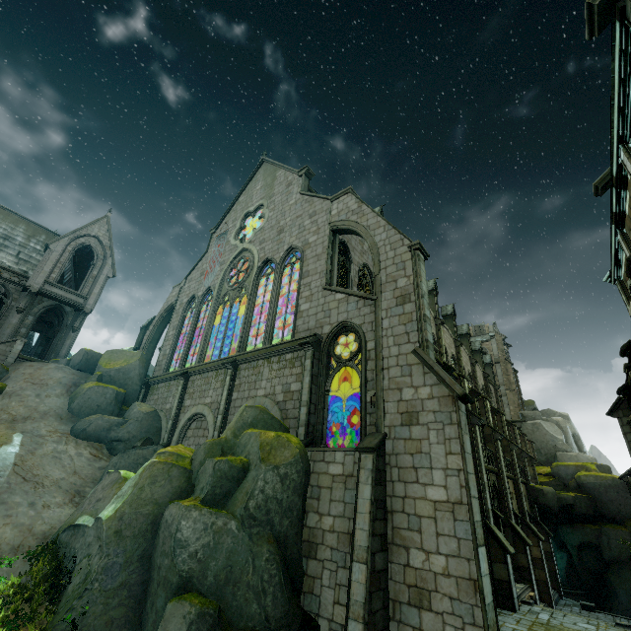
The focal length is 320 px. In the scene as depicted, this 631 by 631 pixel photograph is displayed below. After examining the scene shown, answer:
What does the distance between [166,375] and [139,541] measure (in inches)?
546

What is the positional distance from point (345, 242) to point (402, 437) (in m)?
12.8

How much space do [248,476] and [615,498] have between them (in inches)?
1561

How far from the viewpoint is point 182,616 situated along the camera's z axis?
712 centimetres

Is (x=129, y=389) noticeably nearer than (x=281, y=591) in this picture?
No

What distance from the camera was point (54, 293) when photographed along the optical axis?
84.2 ft

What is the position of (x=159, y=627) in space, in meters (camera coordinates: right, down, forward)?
(-3.56, 7.11, 7.19)

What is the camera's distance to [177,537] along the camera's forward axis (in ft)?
28.1

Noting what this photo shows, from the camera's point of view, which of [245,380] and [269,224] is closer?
[245,380]

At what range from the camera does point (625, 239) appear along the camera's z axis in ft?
40.4

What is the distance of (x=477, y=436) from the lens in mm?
19719

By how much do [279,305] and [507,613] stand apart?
1922cm

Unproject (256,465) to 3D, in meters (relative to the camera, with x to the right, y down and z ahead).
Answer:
(-1.86, 4.77, 10.02)

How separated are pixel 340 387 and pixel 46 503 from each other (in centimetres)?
1272

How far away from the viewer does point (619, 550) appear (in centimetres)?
2842

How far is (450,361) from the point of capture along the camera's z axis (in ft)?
106

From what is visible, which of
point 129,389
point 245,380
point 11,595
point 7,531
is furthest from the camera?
point 129,389

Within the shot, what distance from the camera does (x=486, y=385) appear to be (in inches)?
1672

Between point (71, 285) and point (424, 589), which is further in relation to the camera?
point (71, 285)

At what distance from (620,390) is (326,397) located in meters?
11.9

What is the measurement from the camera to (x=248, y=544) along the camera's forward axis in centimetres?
862

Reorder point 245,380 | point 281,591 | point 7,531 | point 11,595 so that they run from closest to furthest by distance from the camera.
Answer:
point 281,591, point 11,595, point 7,531, point 245,380

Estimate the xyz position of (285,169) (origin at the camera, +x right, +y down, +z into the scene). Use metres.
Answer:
(-2.39, -11.63, 25.06)
